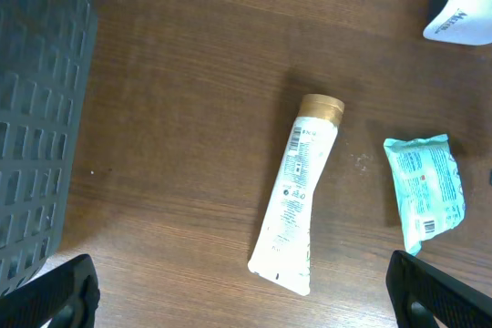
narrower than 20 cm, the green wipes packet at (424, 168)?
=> Yep.
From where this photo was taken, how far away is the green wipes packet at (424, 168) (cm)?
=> 31.7
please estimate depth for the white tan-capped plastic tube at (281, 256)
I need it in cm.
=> 32.4
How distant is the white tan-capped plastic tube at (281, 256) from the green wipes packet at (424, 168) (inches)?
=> 7.2
